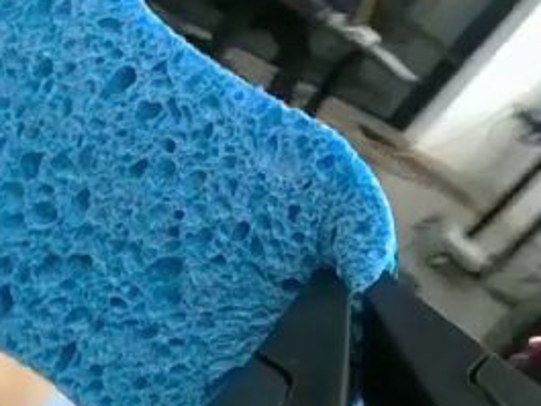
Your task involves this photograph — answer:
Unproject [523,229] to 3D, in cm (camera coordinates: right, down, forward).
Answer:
(140.4, 14.5, 361.1)

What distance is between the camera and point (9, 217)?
123mm

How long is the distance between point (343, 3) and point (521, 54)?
2.573m

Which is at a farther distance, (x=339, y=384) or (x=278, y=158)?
(x=278, y=158)

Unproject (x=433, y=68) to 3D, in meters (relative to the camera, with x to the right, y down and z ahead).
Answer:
(1.355, -1.117, 5.386)

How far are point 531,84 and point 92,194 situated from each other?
5.476 meters

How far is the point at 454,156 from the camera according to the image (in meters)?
5.437

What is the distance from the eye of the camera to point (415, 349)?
0.249 ft

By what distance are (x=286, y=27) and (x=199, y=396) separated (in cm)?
318.5

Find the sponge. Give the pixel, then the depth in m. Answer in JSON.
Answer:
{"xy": [315, 256], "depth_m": 0.115}

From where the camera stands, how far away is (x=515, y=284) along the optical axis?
3.624 metres

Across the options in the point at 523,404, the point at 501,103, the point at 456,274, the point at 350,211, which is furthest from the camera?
the point at 501,103

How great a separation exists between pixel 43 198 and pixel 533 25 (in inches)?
216.03

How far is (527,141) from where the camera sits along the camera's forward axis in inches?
140.48

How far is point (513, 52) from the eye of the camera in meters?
5.096

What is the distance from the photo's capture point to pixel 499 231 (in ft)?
12.698

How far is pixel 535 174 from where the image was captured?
368.1 cm

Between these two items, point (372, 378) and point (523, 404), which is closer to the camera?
point (523, 404)
